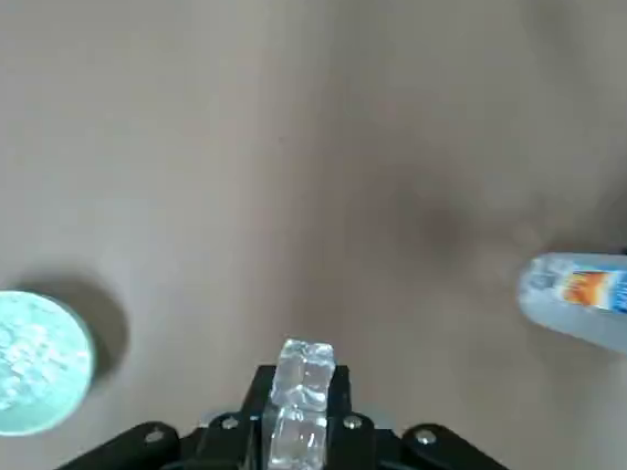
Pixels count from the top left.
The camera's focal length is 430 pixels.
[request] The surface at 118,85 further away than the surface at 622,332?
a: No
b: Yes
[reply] b: Yes
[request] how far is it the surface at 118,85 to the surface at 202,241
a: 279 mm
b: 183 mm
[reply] b: 183 mm
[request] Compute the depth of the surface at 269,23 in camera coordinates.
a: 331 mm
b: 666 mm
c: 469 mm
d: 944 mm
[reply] c: 469 mm
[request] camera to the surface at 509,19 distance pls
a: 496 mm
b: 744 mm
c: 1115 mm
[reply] a: 496 mm
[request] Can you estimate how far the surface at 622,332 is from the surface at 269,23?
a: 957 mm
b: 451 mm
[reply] b: 451 mm
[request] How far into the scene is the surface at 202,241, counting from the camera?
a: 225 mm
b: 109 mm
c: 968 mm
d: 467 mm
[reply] d: 467 mm
